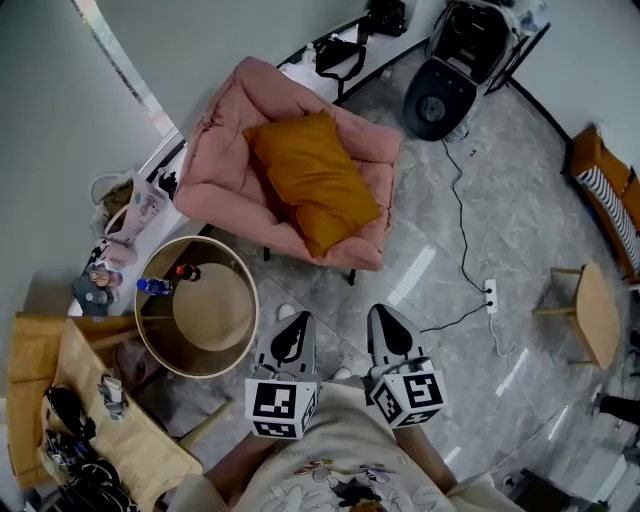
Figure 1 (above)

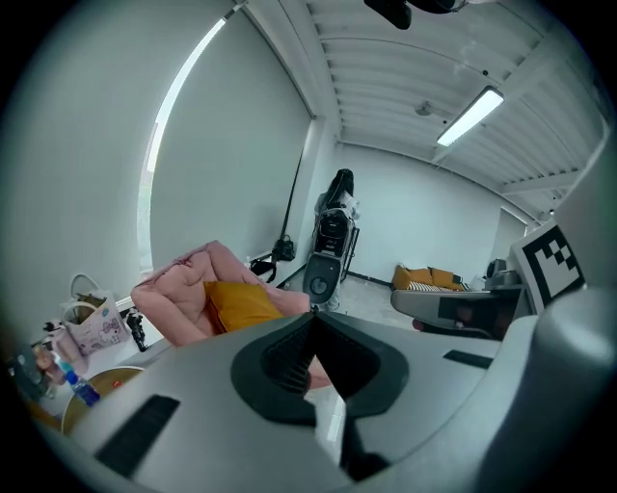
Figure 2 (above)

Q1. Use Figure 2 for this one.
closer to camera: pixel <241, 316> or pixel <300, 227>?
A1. Pixel <241, 316>.

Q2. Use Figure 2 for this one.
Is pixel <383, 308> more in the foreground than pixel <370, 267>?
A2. Yes.

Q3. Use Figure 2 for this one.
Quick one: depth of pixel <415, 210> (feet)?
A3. Roughly 8.3 ft.

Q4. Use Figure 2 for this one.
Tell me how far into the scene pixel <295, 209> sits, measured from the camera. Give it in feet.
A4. Roughly 7.0 ft.

